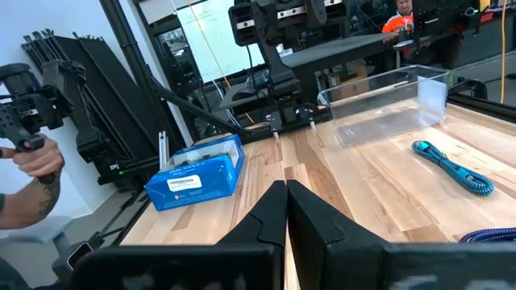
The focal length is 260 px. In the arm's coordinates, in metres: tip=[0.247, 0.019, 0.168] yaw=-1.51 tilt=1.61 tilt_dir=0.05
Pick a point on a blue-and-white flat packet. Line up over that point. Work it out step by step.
Blue-and-white flat packet: pixel (197, 172)
Going straight down, the gripper lands: below the picture
Offset right in the picture: about -0.177 m
Offset up in the picture: about 0.358 m
Picture right, in the arm's axes = (cos(yaw), sin(yaw)) = (cos(-1.51), sin(-1.51)) = (0.061, -0.998)
Picture up, in the arm's axes = (-sin(yaw), cos(yaw)) = (0.998, 0.061)
Move = offset right * picture right + offset up * picture up = -0.177 * (0.061, -0.998) + 0.358 * (0.998, 0.061) = (0.346, 0.198) m
Goal = tip + move = (0.247, 0.019) + (0.346, 0.198) = (0.593, 0.217) m
Length of the move = sqrt(0.346^2 + 0.198^2) = 0.399 m
Already lined up (within 0.02 m)? 0.399 >= 0.02, so no
